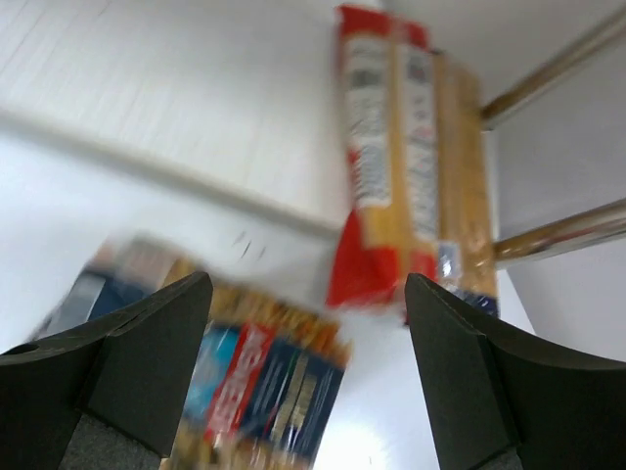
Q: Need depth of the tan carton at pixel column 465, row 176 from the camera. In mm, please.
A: 327 mm.
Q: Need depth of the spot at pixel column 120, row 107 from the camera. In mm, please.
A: 248 mm.
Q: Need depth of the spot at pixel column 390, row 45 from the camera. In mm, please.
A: 330 mm.
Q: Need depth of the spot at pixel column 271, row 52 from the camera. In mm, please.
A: 315 mm.
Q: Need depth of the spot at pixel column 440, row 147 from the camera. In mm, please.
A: 320 mm.
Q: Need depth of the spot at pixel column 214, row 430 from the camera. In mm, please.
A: 219 mm.
